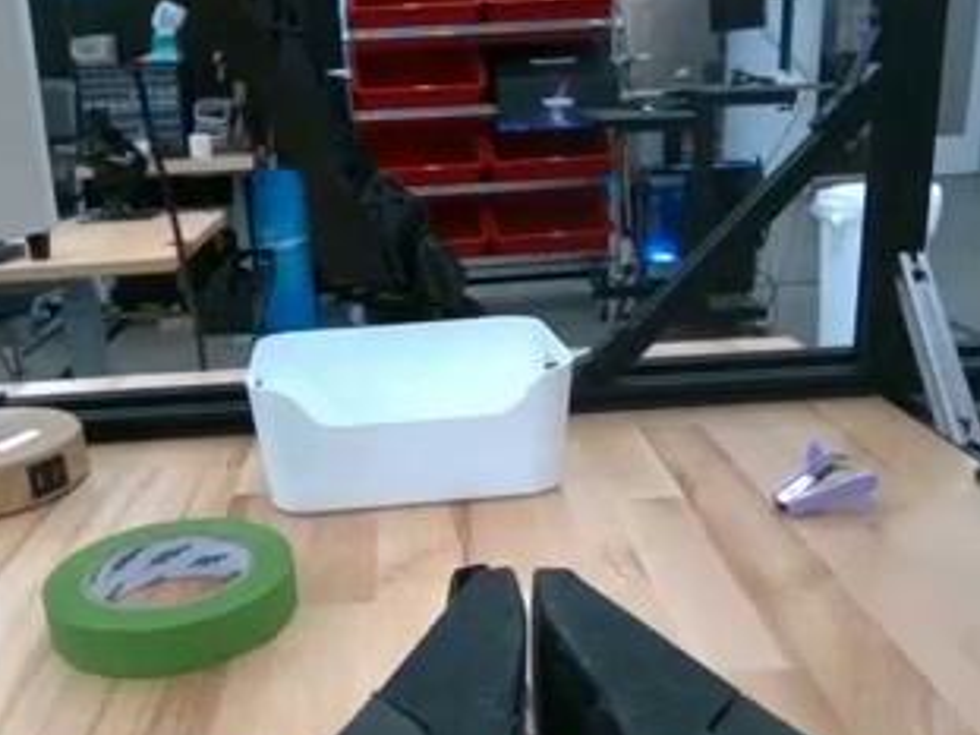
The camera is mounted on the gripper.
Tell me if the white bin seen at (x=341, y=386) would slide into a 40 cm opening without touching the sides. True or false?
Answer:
true
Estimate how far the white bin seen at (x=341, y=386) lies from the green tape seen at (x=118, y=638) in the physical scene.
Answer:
Close to 29.2 cm.
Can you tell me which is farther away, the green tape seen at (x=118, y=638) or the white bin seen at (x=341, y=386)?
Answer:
The white bin is the farther one.
